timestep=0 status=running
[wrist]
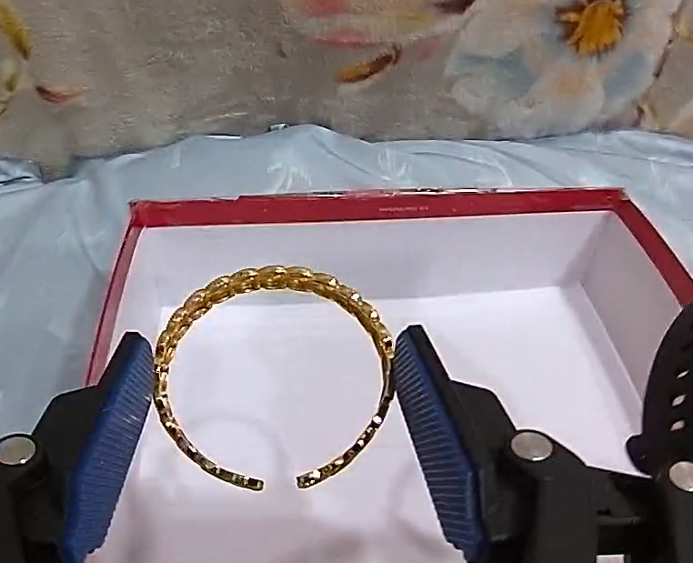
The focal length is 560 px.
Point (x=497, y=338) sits 37.5 cm from the camera.
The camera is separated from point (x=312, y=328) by 37.1 cm.
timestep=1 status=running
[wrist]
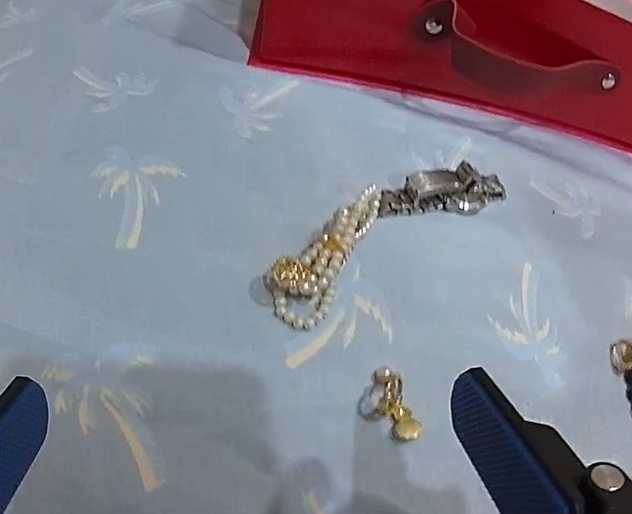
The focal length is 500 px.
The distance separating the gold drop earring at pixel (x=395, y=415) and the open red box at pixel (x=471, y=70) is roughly 18.2 cm.
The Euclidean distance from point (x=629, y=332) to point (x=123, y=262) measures 23.6 cm.
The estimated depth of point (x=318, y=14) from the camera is 25.0 cm.
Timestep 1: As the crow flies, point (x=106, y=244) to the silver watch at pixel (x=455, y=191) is 15.9 cm.
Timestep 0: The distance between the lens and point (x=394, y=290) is 38.5 cm.
